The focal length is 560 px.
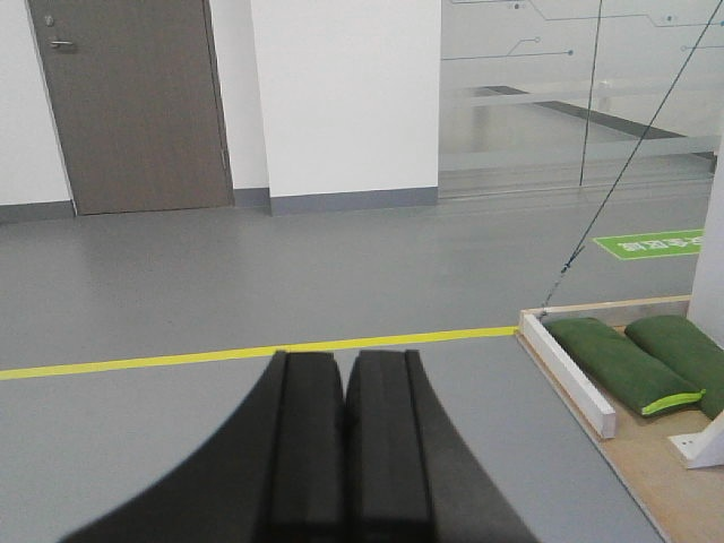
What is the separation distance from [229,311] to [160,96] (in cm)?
158.3

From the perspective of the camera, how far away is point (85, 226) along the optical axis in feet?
10.255

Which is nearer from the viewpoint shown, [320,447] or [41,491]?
[320,447]

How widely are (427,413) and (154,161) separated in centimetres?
336.1

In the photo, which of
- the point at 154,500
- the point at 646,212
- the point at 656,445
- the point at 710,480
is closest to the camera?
the point at 154,500

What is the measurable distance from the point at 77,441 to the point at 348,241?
60.14 inches

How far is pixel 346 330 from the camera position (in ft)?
6.325

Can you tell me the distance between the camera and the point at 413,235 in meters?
2.739

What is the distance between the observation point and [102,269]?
2543 millimetres

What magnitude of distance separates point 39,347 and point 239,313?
0.675 meters

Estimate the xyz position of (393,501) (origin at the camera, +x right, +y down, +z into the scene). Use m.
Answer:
(0.007, 0.038, 0.083)

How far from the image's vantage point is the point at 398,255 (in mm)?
2530

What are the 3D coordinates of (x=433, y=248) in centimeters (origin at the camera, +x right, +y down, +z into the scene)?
(39.8, 0.9, 258.4)

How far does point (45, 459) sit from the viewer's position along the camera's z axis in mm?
1411

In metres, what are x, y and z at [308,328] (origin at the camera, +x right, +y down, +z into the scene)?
(-0.138, 0.288, 1.957)

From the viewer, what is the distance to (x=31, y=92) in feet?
9.928

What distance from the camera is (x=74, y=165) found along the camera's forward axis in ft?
10.460

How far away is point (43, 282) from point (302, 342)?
1.323 metres

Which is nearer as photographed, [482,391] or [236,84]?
[482,391]

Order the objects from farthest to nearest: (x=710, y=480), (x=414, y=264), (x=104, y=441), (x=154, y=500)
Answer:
(x=414, y=264), (x=104, y=441), (x=710, y=480), (x=154, y=500)

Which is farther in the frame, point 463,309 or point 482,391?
point 463,309

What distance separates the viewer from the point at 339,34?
285.2 centimetres

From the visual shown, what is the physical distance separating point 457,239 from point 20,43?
2.461 meters
